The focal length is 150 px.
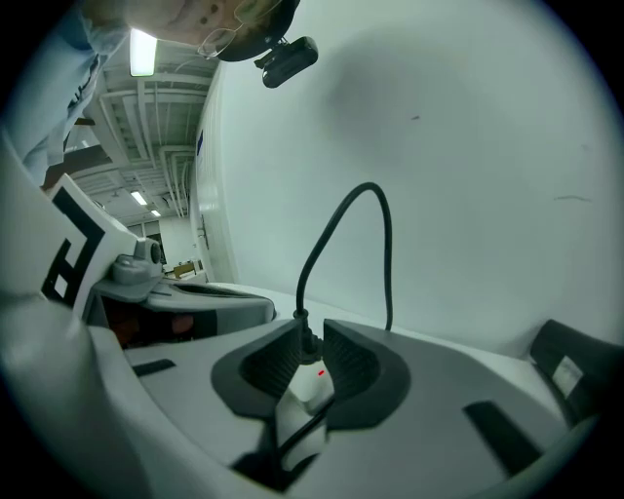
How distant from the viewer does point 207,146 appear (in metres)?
0.468
